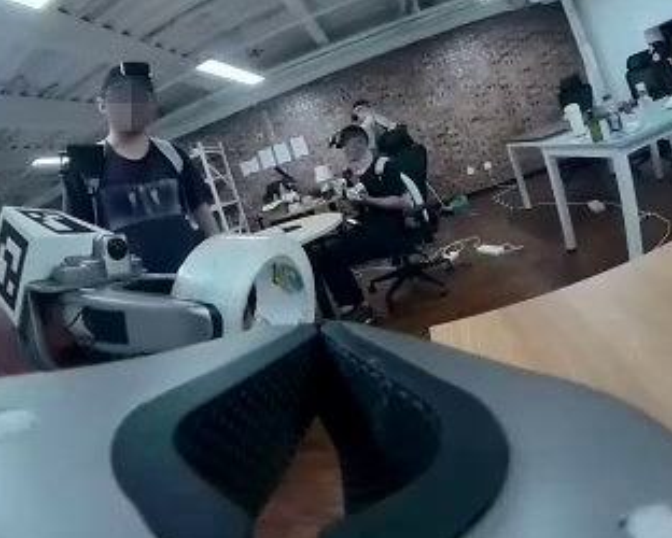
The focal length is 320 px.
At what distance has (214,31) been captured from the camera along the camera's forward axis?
266.0cm

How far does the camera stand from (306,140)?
403.5cm

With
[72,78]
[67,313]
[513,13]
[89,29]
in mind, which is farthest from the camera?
[513,13]

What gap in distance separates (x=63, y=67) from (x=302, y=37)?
278.7 centimetres

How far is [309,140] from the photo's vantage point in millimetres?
4030

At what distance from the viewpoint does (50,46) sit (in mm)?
1629

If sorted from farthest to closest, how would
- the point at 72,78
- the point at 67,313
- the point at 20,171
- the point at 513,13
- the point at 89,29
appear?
the point at 20,171, the point at 513,13, the point at 72,78, the point at 89,29, the point at 67,313

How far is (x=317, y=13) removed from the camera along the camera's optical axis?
250.2 centimetres

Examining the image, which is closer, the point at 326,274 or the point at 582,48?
the point at 326,274

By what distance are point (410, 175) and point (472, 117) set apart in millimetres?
2248

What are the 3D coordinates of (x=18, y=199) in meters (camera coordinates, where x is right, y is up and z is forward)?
(-5.077, 0.732, 3.894)

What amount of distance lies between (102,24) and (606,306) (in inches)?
136.53

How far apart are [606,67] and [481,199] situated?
229.1 cm

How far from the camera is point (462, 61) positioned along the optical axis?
10.900ft

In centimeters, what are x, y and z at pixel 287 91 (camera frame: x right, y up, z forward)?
(-64.8, 232.2, 383.5)

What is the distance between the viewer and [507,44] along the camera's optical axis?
3122mm

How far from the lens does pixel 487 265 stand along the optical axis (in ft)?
7.277

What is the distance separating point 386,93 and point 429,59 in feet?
2.335

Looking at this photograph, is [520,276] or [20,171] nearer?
[520,276]

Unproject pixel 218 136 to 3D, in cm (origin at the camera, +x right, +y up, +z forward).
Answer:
(-170.5, 183.2, 422.2)

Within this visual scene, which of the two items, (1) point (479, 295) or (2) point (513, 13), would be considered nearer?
(1) point (479, 295)

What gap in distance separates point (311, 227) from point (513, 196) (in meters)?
2.637

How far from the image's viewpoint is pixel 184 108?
4055 mm
